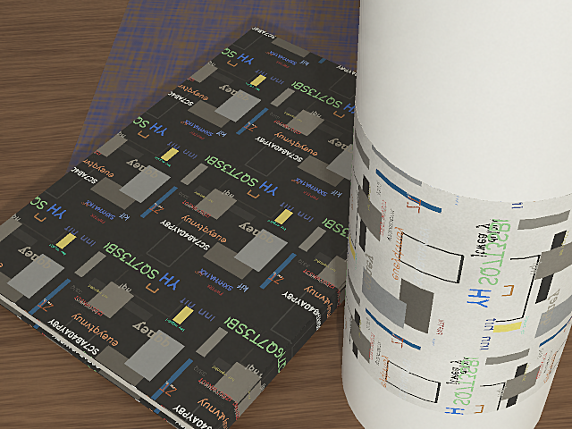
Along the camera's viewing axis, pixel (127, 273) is 44.8 centimeters out.
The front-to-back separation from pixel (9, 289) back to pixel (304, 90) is 9.2 centimeters.
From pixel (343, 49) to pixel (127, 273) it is 21.0 centimeters.
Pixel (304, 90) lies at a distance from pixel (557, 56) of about 30.0 centimeters.
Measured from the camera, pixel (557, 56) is 24.2 centimeters away.
